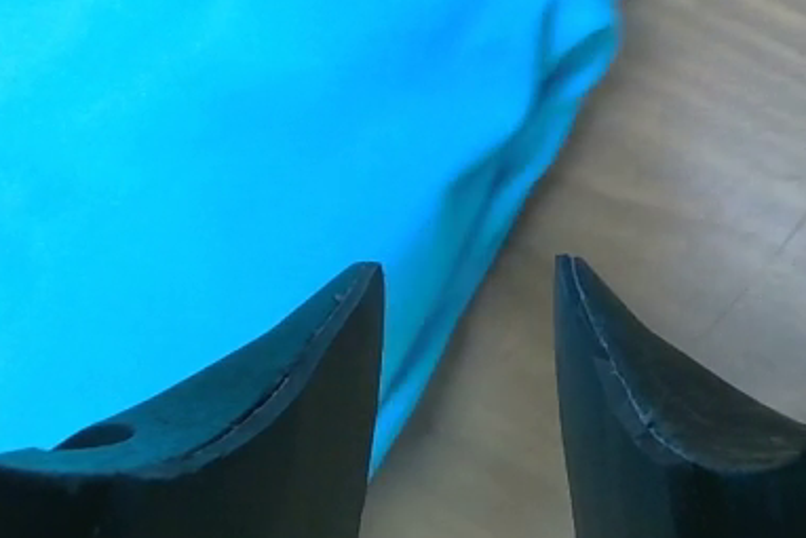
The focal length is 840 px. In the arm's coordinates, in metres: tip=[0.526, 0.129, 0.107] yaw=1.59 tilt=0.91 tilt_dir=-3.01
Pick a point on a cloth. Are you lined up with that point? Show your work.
Cloth: at (184, 43)
Spot straight below the gripper: (514, 251)
Error right in the image: about -0.083 m
Error up in the image: about 0.055 m
Image right, in the arm's axes = (cos(yaw), sin(yaw)) = (cos(1.59), sin(1.59)) = (-0.019, 1.000)
Image up, in the arm's axes = (-sin(yaw), cos(yaw)) = (-1.000, -0.019)
Move = error right * image right + error up * image up = -0.083 * (-0.019, 1.000) + 0.055 * (-1.000, -0.019) = (-0.053, -0.084) m
Target = tip + move = (0.526, 0.129) + (-0.053, -0.084) = (0.473, 0.045) m
Length of the move = sqrt((-0.053)^2 + (-0.084)^2) = 0.099 m
Lined up (within 0.02 m)? 0.099 >= 0.02, so no
